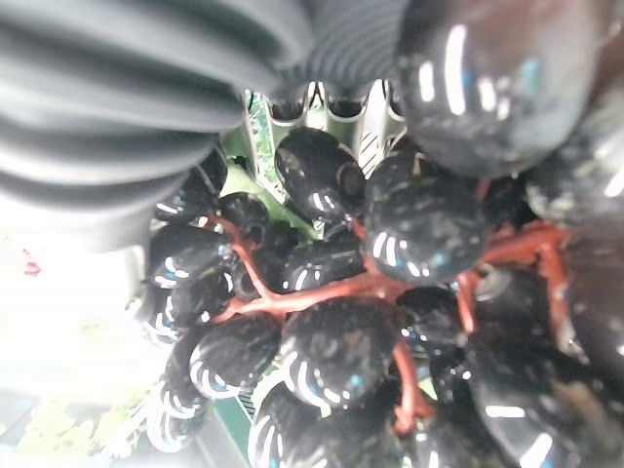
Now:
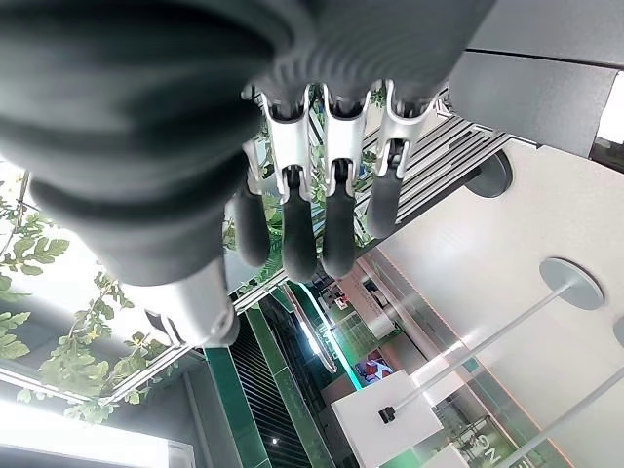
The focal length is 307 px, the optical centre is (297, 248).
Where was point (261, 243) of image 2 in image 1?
moved
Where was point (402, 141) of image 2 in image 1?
moved
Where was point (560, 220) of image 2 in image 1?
hidden
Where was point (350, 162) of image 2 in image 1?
moved
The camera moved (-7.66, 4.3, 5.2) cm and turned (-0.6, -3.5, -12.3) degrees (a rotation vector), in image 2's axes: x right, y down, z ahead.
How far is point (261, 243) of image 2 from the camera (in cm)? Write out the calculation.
Same point in image 1: it moved, so can't triangulate
Depth ≈ 14.1 cm
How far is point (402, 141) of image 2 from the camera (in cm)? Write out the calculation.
Same point in image 1: it moved, so can't triangulate
Depth ≈ 11.9 cm
